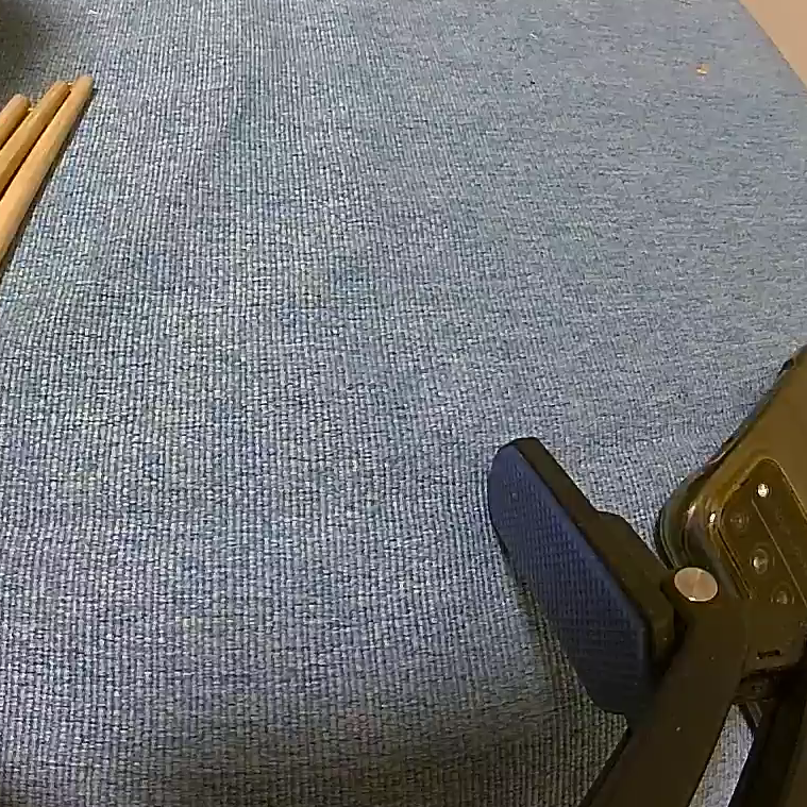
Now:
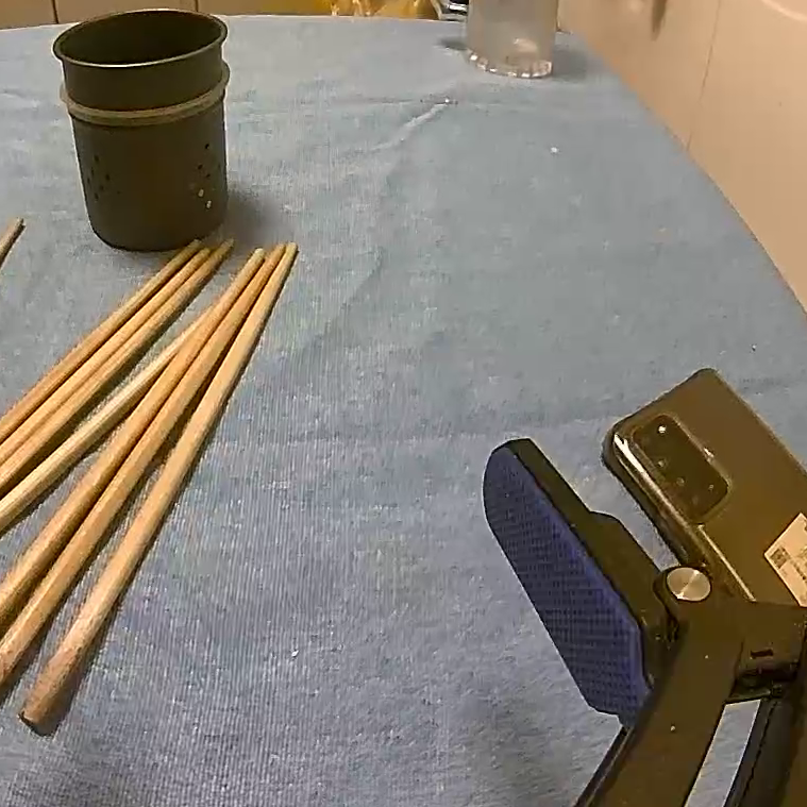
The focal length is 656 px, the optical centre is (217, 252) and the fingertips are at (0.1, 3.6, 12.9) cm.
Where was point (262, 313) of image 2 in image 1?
[7, 226]
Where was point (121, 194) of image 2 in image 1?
out of view
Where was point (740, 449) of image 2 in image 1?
out of view
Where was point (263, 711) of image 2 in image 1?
out of view
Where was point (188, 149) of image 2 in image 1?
out of view
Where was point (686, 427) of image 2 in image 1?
[794, 484]
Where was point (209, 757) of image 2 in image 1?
out of view
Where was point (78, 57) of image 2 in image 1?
out of view
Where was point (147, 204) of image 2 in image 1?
out of view
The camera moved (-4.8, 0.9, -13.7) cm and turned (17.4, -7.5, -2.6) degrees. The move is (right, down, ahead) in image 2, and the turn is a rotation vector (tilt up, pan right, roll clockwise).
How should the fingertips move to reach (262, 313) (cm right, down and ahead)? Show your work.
Same point in image 1: (7, 226)
Lens distortion: small
Corrected for the turn = (7, 226) rotated by (-17.4, 7.5, 2.6) degrees = (91, 419)
Parallax in x = 91 - 262 = -171 px
Pixels from centre = 91 - 217 = -126 px
Depth = (focal length × move right - pixels from centre × move ahead) / parallax = (656 × (-4.8) - (-126) × (-13.7)) / (-171) = (-3148.8 - 1726.2) / (-171) = -4875 / (-171) = 28.5 cm
Right of the camera = (x - centre x) × depth / focal length = (262 - 217) × 28.5 / 656 = 2.0 cm
Down from the camera = (y - centre y) × depth / focal length = (313 - 252) × 28.5 / 656 = 2.7 cm
Offset = (right, down, depth) - fingertips = (2.0, 2.7, 28.5) - (0.1, 3.6, 12.9) = (1.9, -0.9, 15.6) cm
Would the fingertips close on that exact spot? no
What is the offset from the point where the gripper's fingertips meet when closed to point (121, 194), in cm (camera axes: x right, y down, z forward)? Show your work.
Same point in image 1: out of view, so can't triangulate
Estimated depth ≈ 30.5 cm
Right of the camera = (x - centre x) × depth / focal length = (121 - 217) × 30.5 / 656 = -4.5 cm
Down from the camera = (y - centre y) × depth / focal length = (194 - 252) × 30.5 / 656 = -2.7 cm
Offset = (right, down, depth) - fingertips = (-4.5, -2.7, 30.5) - (0.1, 3.6, 12.9) = (-4.6, -6.3, 17.6) cm
Would the fingertips close on that exact spot? no
